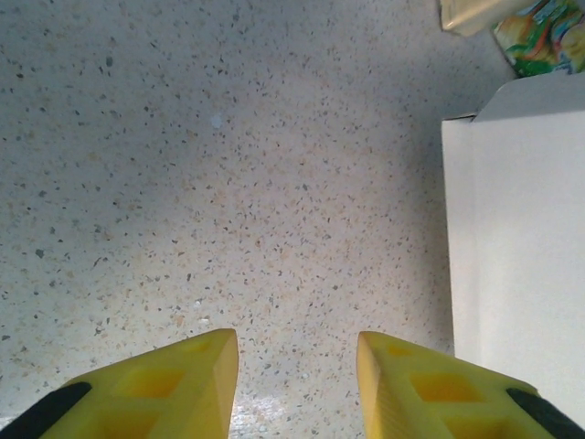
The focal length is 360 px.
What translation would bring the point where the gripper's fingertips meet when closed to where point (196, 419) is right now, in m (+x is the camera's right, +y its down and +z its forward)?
(-0.017, 0.000, -0.034)

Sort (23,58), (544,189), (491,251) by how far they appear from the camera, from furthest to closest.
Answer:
(491,251) → (544,189) → (23,58)

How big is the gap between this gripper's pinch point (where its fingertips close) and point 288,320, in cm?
14.5

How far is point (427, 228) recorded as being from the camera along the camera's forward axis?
305mm

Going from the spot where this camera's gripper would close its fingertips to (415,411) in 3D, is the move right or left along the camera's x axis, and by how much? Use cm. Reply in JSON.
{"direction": "right", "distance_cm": 1.8}

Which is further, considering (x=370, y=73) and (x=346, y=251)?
(x=370, y=73)

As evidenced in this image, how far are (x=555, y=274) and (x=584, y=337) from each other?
3.3 cm

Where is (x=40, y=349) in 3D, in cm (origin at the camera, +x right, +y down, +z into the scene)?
(-12.0, 6.2, 16.8)

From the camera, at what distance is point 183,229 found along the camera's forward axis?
204mm

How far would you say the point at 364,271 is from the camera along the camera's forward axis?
0.267m

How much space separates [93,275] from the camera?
18.1 centimetres

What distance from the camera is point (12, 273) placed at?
0.539ft

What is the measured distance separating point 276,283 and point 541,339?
15.9 cm

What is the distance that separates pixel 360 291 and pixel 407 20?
0.768 ft

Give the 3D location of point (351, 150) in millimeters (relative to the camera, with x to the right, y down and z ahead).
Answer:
(44, -51, 267)

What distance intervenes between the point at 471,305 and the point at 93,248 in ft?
0.778

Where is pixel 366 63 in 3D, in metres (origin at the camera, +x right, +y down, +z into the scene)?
(0.059, -0.123, 0.280)

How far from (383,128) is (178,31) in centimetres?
16.4

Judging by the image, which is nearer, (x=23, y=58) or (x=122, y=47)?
(x=23, y=58)

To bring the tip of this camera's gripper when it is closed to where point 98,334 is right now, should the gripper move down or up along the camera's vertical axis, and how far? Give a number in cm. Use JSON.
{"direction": "down", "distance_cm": 2.5}

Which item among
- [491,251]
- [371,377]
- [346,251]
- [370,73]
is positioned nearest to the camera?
[371,377]

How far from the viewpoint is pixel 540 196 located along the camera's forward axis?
0.193 meters

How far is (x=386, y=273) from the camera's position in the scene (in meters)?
0.278

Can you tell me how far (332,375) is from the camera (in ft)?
0.816

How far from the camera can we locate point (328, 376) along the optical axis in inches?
9.74

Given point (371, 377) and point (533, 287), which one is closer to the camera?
point (371, 377)

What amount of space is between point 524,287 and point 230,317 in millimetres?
176
